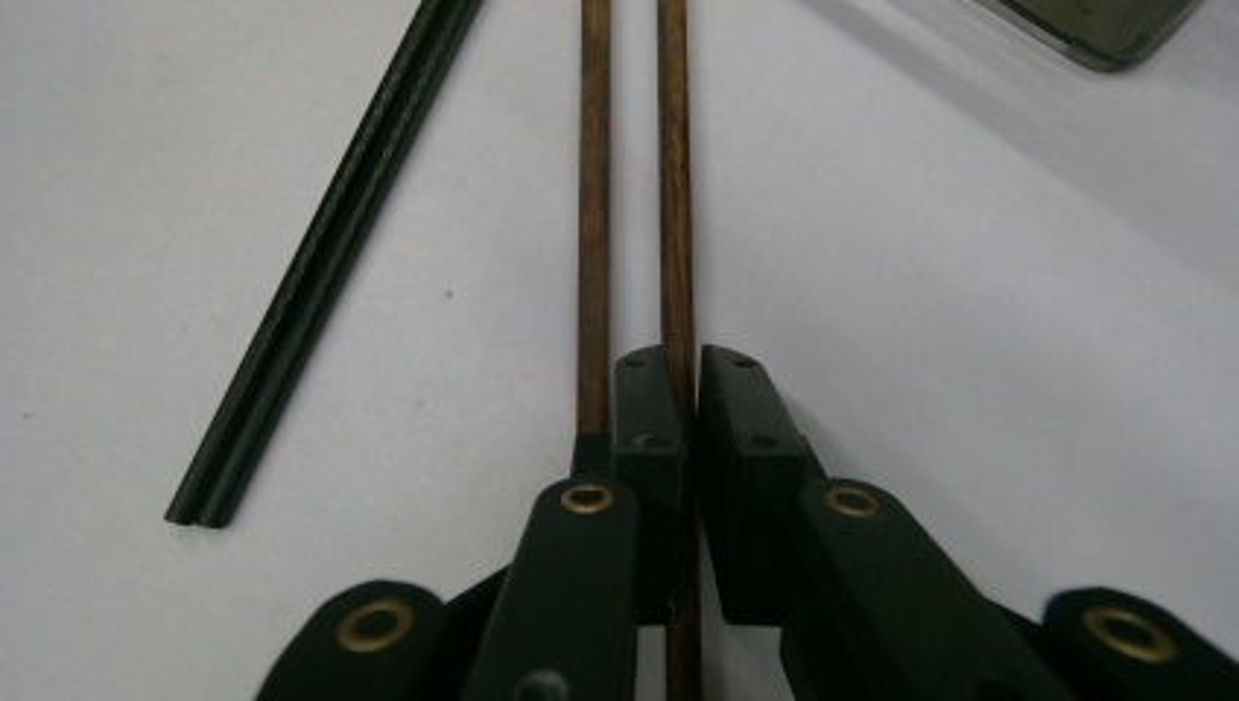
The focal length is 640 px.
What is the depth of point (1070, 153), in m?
0.136
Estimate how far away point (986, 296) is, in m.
0.123
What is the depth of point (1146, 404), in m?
0.117
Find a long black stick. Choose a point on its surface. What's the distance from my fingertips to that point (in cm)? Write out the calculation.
Where the fingertips would meet: pixel (669, 387), depth ≈ 11.2 cm
Long black stick: pixel (246, 416), depth ≈ 11.0 cm
Forward = object depth - fingertip depth = 11.0 - 11.2 = -0.2 cm
Right of the fingertips ≈ -7.4 cm
Down from the fingertips ≈ 0.5 cm
Total distance = √(forward² + right² + down²) = √((-0.2)² + (-7.4)² + 0.5²) = 7.4 cm
